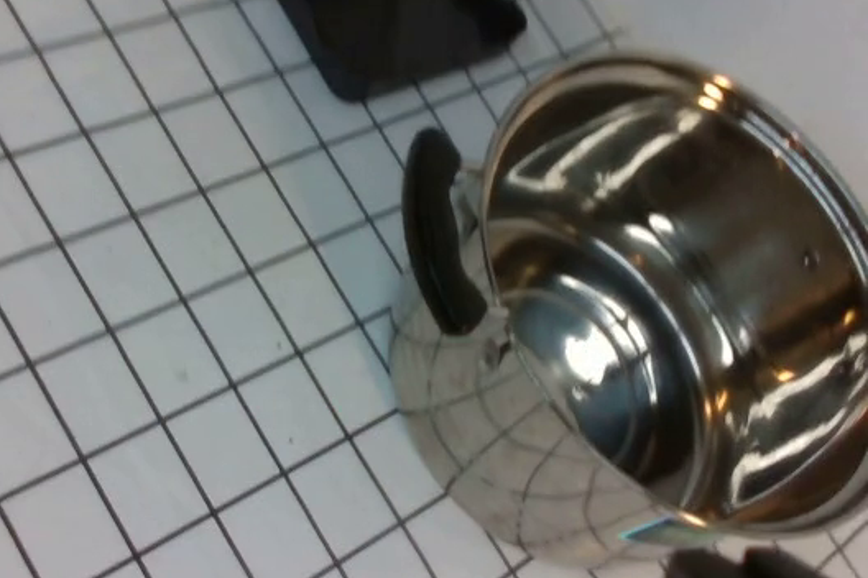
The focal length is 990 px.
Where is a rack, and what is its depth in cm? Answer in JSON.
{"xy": [392, 13], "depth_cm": 57.0}
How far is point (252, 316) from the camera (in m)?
0.48
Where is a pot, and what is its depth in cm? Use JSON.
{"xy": [638, 316], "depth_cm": 51.8}
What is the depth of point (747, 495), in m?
0.46
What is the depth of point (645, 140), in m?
0.48
